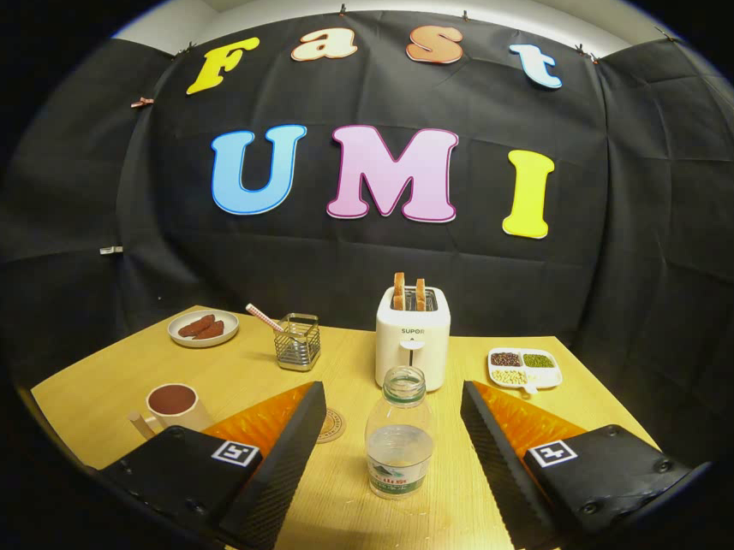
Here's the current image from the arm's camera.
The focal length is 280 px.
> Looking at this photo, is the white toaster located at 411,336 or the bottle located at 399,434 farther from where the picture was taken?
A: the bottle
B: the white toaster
B
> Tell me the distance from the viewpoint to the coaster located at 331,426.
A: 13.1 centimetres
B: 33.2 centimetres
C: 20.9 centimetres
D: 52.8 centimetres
B
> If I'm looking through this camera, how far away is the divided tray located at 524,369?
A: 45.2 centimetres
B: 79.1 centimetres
A
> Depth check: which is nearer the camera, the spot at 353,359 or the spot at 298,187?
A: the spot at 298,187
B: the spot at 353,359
B
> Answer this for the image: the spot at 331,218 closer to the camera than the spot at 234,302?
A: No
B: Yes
B
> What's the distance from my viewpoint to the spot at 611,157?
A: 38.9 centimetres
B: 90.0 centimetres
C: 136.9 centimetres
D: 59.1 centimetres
D
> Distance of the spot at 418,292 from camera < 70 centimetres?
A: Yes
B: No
A
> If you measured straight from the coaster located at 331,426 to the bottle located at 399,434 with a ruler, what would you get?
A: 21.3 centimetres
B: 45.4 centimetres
A
